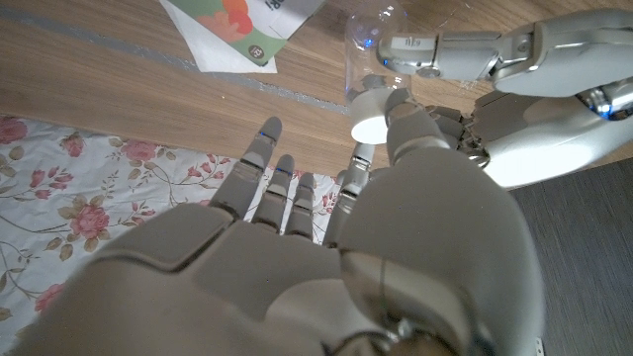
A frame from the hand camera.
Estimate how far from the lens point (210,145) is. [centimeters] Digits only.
48.8

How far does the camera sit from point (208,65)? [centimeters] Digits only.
28.7

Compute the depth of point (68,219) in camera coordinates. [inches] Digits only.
16.3

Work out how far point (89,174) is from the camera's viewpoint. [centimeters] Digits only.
44.1

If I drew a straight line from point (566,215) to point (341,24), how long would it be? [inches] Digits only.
78.4

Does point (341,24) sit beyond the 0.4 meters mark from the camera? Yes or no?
No.

